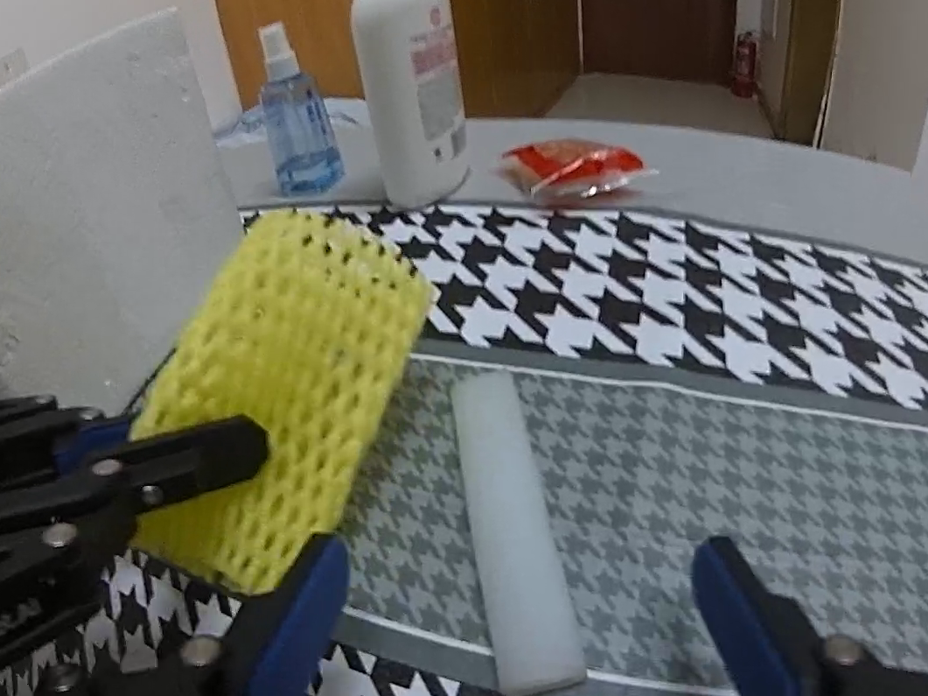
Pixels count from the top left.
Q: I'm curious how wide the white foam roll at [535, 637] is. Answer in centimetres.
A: Around 2.2 centimetres.
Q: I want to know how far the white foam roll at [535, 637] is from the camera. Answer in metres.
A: Around 0.124 metres.
